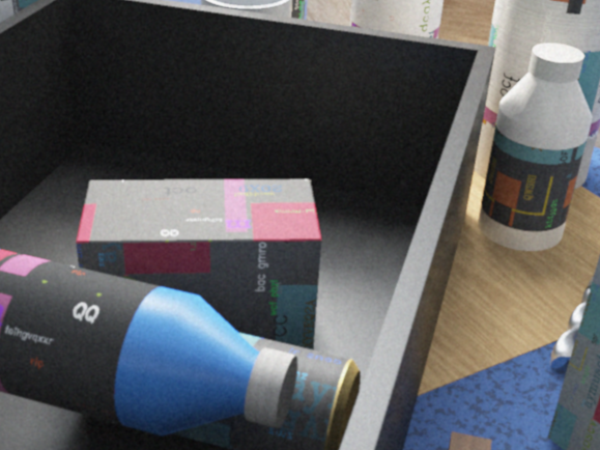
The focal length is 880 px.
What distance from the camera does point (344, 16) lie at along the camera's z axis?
1.483 meters

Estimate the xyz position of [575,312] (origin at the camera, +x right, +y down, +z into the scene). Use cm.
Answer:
(15.9, 5.1, 51.2)

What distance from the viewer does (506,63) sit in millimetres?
609

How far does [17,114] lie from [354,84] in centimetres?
22.2

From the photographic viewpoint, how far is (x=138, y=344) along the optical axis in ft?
1.114

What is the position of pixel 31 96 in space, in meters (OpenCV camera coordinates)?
(-0.179, -0.085, 0.587)

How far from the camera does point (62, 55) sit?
0.616 meters

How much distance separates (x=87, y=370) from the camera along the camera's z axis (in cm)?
34.2

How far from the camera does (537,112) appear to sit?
1.757ft

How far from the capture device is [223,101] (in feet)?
2.029

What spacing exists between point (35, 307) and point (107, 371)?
41 mm

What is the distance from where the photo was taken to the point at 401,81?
1.881 ft

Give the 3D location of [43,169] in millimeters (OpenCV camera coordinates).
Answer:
(-181, -39, 619)

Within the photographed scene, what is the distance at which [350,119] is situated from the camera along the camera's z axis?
23.53 inches
